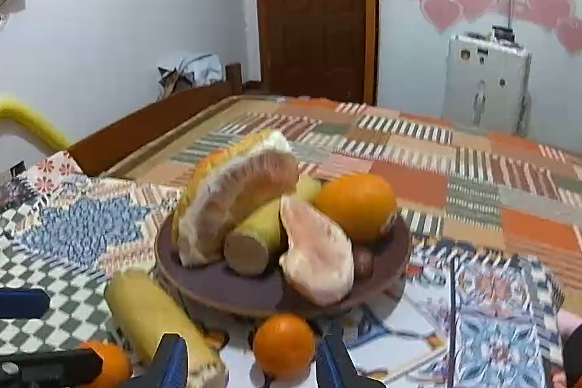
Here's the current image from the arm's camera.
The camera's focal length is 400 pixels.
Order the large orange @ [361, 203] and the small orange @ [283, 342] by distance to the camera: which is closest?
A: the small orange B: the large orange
A
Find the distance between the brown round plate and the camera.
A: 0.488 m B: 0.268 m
B
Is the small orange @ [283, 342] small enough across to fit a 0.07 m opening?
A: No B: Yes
B
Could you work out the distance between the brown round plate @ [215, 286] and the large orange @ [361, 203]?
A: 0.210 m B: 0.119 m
B
